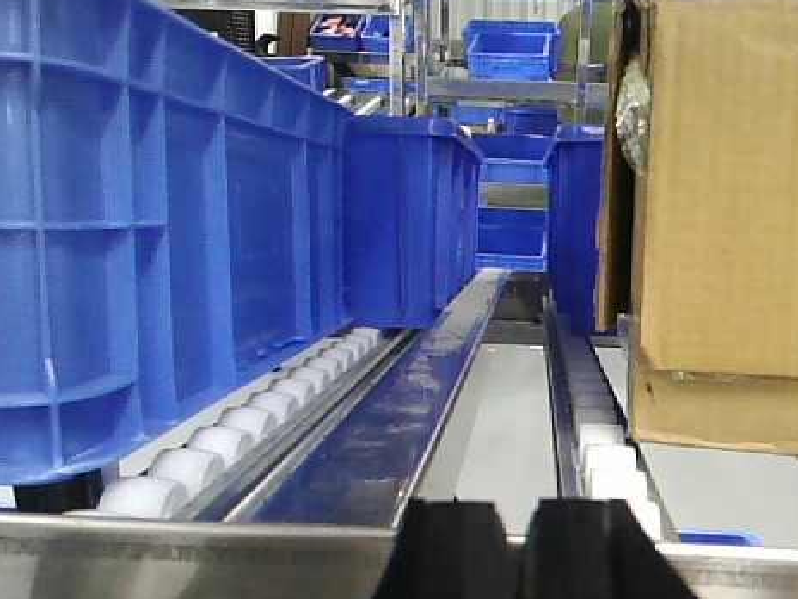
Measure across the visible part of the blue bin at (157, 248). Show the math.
True size ≈ 15.7 cm
Edges: (157, 6), (157, 434)
Size in the image = 434 - 6 = 428 px
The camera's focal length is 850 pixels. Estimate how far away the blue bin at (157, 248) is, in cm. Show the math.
Depth = focal length × true size / size in the image = 850 × 15.7 / 428 = 31.2 cm
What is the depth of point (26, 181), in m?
0.260
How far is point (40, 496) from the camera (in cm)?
28.2
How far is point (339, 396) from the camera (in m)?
0.523
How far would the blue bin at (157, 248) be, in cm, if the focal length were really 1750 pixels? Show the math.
Depth = focal length × true size / size in the image = 1750 × 15.7 / 428 = 64.2 cm
